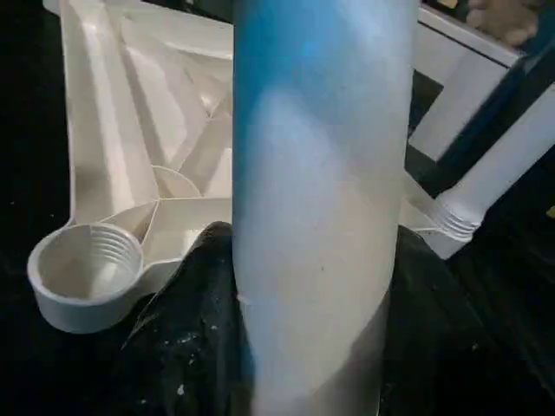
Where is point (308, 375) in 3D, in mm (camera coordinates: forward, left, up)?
(85, -8, -41)

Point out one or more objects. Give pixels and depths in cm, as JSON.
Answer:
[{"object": "leg", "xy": [321, 199], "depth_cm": 7.6}]

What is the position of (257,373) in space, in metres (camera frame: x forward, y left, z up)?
(0.087, 0.005, -0.042)

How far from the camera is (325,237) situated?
7.8 centimetres

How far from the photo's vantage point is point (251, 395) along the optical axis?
0.089 m

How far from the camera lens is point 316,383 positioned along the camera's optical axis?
8.6 cm

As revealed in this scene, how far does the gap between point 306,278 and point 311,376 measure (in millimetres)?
26

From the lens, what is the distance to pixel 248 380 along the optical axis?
8.9 centimetres

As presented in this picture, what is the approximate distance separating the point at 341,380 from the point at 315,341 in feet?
0.044

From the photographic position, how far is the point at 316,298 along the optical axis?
0.264 ft

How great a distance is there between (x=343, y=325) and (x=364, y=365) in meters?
0.013

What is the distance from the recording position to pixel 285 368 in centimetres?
8.5

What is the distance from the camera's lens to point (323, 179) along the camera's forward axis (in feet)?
0.248

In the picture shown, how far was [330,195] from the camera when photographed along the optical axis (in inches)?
3.00
